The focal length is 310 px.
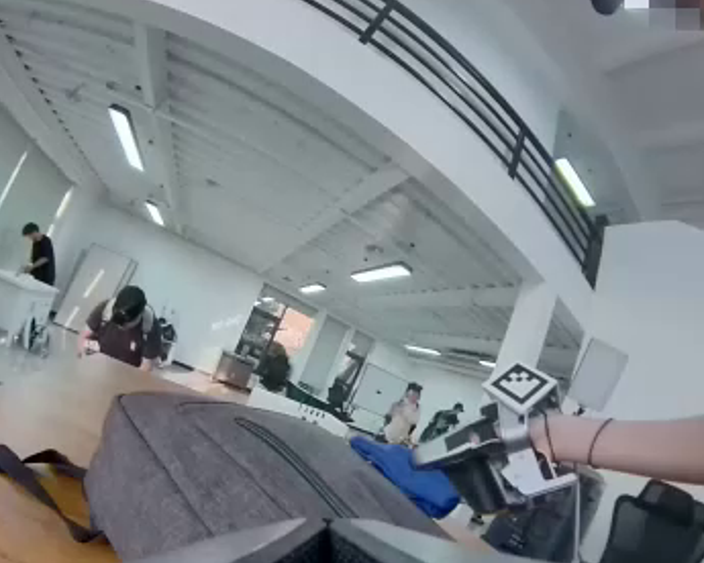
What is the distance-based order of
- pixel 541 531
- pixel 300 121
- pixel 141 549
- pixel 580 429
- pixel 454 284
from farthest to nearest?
pixel 454 284 > pixel 300 121 > pixel 541 531 > pixel 580 429 > pixel 141 549

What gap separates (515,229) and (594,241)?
1.878 metres

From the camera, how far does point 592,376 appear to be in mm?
1615

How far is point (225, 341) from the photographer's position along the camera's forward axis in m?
4.811

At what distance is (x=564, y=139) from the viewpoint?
328.3 centimetres

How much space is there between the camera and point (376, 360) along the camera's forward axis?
4654 mm

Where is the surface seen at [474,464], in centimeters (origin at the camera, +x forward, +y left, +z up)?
(32.4, -15.8, -21.6)

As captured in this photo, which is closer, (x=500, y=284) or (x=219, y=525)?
(x=219, y=525)

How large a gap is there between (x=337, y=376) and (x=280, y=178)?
296.9 centimetres

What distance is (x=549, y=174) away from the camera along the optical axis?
2.975m

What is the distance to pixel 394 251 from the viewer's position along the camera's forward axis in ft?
12.346

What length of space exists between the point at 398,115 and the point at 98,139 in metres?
3.945

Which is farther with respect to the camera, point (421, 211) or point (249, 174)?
point (249, 174)

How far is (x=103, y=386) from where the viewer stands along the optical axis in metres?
0.516

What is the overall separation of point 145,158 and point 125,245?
1800mm

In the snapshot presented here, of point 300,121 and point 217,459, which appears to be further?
point 300,121

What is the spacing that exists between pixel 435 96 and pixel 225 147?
200.6 centimetres

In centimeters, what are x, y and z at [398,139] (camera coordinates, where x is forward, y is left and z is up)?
(189.7, -28.7, 86.9)

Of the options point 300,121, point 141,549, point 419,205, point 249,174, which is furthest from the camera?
point 249,174

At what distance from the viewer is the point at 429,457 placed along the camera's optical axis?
12.86 inches

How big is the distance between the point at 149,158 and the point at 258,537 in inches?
175.07

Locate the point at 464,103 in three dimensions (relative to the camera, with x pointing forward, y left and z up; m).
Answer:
(2.462, -0.914, 1.492)

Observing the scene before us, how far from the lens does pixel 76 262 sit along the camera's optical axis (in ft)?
13.415
